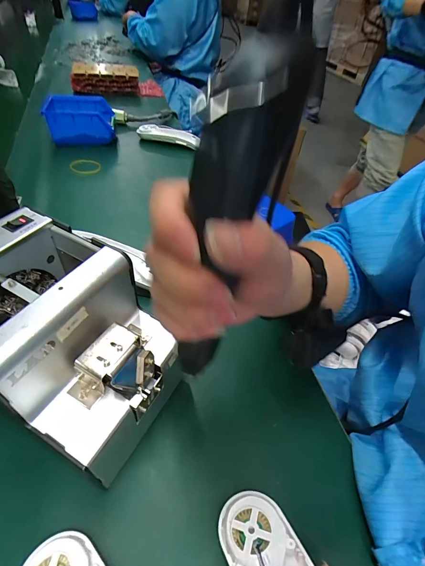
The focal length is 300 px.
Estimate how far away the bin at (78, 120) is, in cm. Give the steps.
Edge pixels: (41, 114), (114, 114)
Real size: about 16.3 cm
Size in pixels = 114 - 41 = 73 px
Depth = focal length * real size / size in pixels = 300 * 16.3 / 73 = 67.0 cm
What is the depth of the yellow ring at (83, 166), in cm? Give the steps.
Edge pixels: (69, 167), (101, 167)
Real size: about 6.6 cm
Size in pixels = 101 - 69 = 32 px
Depth = focal length * real size / size in pixels = 300 * 6.6 / 32 = 61.9 cm
